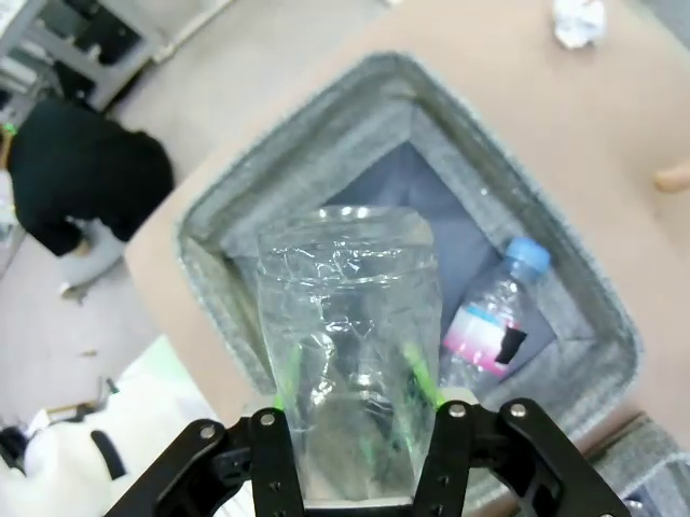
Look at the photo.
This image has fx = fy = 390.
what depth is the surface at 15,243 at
Somewhere near 67.9in.
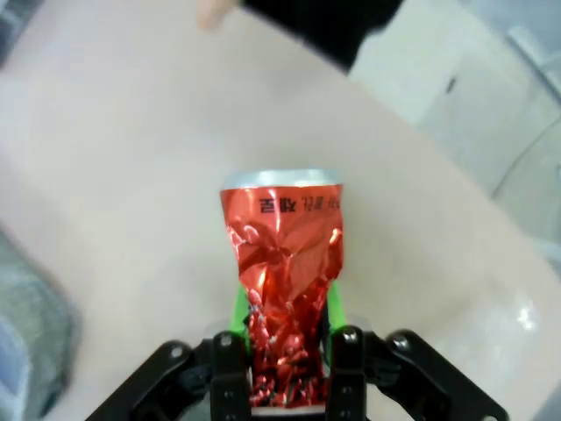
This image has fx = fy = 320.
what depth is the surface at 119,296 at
Somewhere near 9.3in.
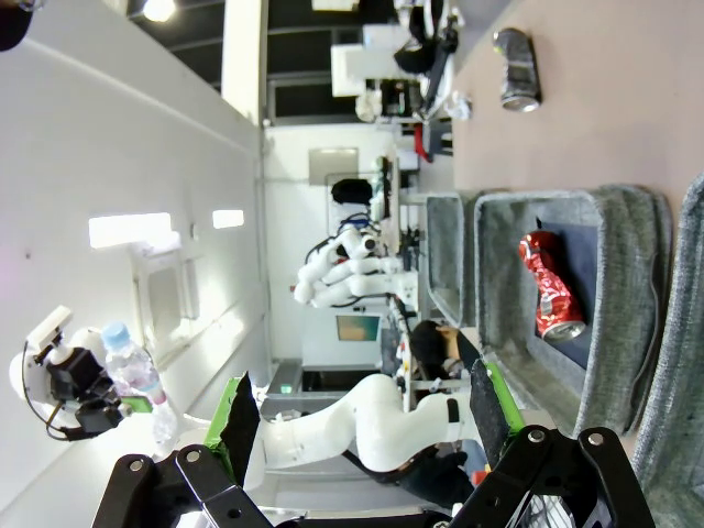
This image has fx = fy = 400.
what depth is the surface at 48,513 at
Somewhere near 52.4in.
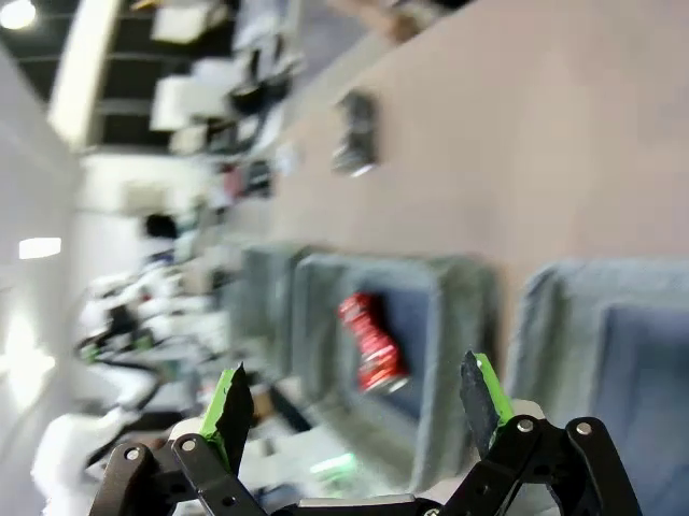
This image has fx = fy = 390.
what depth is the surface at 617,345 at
Somewhere near 9.0in.
